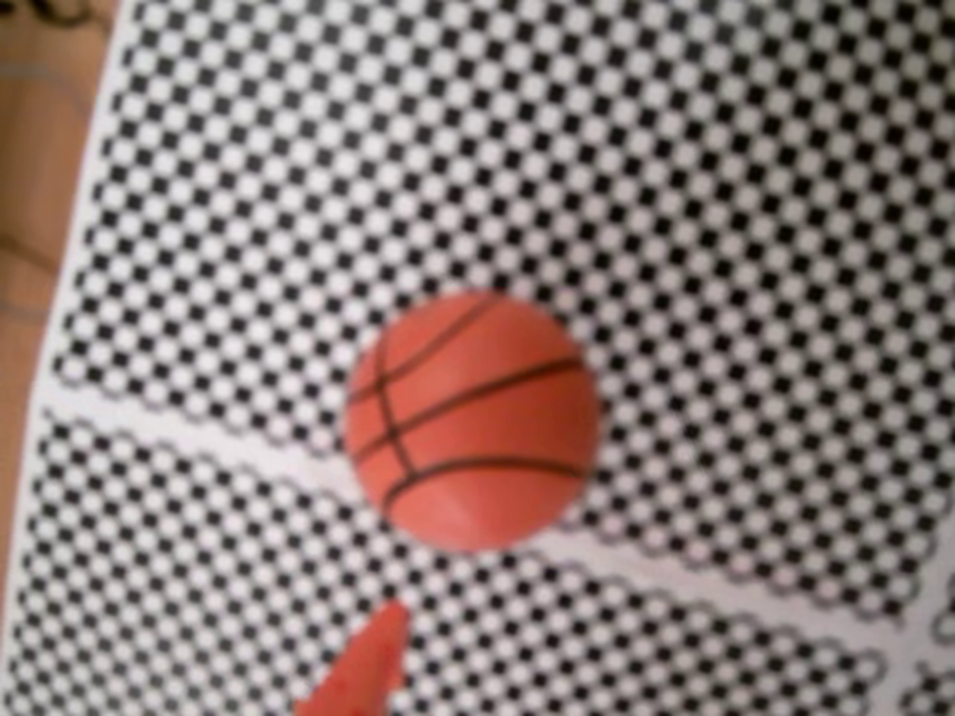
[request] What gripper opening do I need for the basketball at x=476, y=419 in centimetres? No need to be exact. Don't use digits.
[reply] five centimetres
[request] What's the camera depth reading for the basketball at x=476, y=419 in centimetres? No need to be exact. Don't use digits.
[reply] nine centimetres
